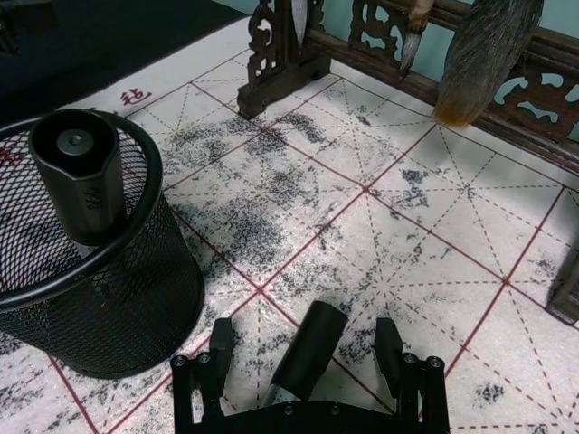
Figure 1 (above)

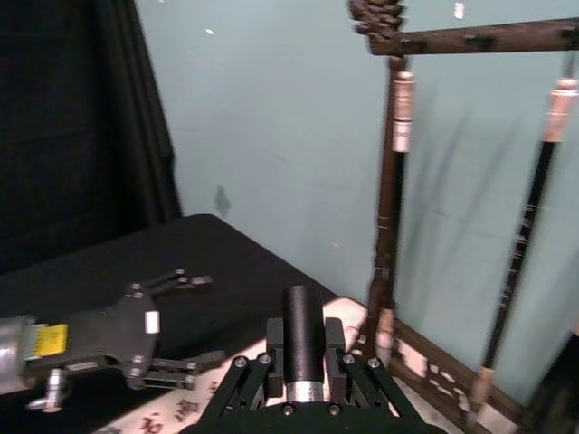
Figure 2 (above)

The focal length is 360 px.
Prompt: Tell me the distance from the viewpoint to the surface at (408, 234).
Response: 40.2 cm

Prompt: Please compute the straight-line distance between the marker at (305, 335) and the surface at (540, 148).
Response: 14.5 cm

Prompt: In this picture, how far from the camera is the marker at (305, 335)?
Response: 15.4 cm

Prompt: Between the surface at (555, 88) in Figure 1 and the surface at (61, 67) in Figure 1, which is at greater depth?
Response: the surface at (61, 67) in Figure 1

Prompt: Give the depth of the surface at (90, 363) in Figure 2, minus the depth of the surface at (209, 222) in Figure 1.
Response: 5.4 cm

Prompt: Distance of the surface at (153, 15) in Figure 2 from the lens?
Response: 74.8 cm

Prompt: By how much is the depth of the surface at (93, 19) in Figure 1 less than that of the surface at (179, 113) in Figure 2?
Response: 38.9 cm

